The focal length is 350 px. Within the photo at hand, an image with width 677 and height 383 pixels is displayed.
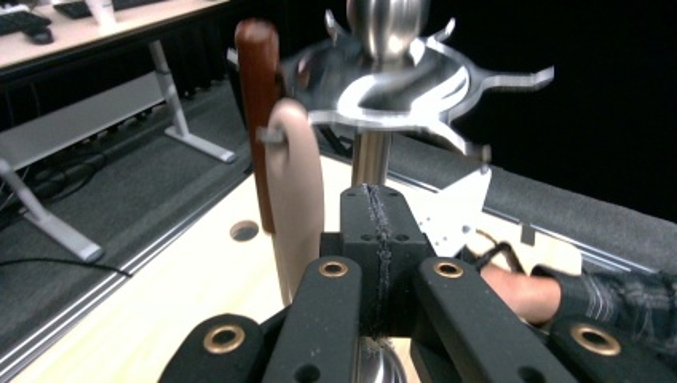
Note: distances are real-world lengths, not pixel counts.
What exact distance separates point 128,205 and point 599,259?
1.988 m

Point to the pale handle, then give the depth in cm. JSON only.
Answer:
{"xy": [294, 208], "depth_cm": 14.1}

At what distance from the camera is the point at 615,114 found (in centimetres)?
114.4

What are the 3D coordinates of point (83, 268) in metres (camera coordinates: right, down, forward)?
(-0.958, 0.297, 1.297)

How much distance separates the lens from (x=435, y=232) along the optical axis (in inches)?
10.24

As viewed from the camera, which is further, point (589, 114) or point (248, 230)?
point (589, 114)

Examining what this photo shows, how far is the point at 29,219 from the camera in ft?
4.757

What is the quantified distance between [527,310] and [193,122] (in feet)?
6.866

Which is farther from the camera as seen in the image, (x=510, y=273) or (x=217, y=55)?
(x=217, y=55)

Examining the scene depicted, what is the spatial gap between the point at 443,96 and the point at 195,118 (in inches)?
86.50

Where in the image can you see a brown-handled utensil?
(261,96)

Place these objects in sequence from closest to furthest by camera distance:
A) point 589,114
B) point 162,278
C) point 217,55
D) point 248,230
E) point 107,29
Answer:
point 162,278
point 248,230
point 107,29
point 589,114
point 217,55

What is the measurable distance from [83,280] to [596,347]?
5.178 ft

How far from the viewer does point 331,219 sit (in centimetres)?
61.9

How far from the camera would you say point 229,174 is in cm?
172.0

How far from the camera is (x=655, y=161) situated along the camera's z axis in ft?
3.892

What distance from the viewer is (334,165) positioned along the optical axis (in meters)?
0.732

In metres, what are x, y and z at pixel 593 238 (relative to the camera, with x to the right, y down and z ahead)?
(1.072, 0.201, 1.433)

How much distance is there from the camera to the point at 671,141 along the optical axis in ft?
3.696
